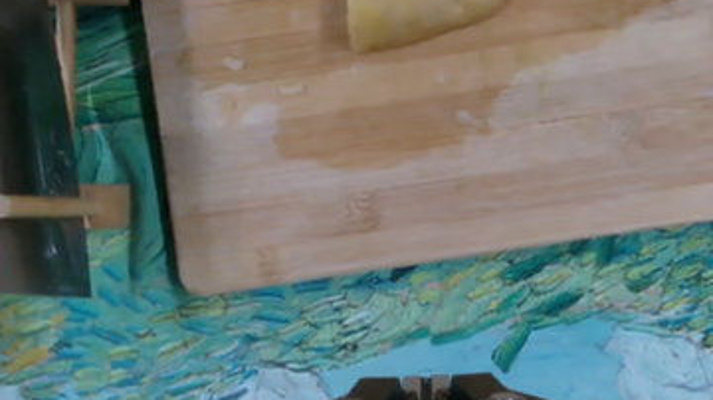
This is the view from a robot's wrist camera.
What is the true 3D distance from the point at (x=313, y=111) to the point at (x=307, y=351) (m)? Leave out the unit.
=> 0.118
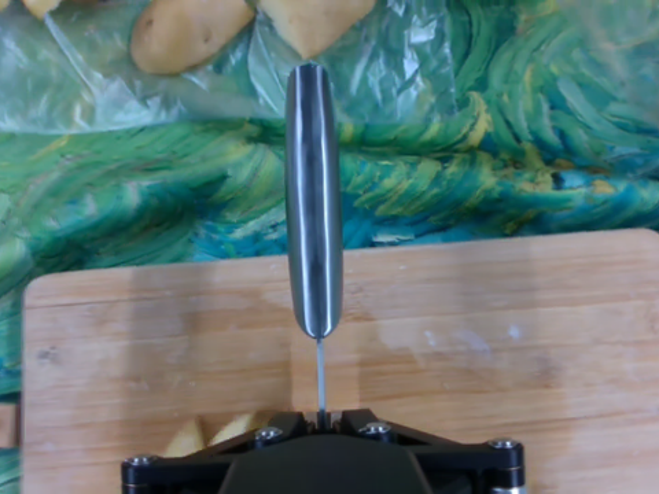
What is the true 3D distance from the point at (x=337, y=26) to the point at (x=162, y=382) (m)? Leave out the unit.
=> 0.222
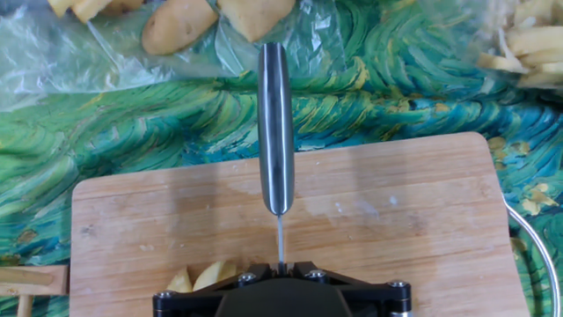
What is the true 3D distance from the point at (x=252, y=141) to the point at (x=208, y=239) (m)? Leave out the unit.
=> 0.091
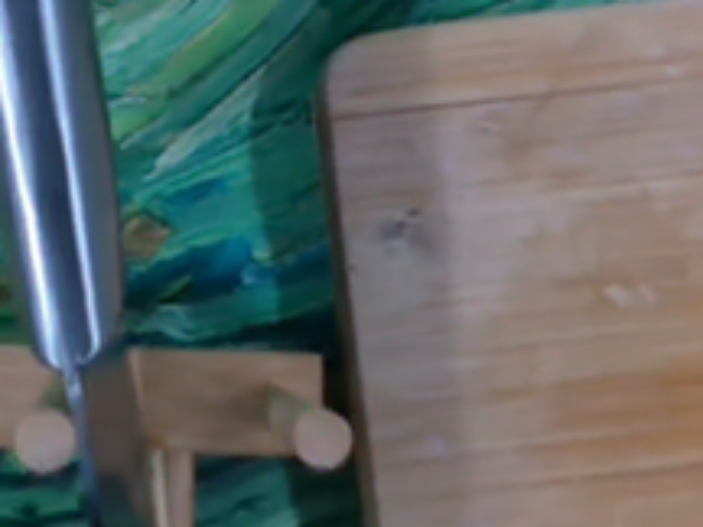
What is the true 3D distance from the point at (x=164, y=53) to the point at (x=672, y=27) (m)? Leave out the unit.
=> 0.109
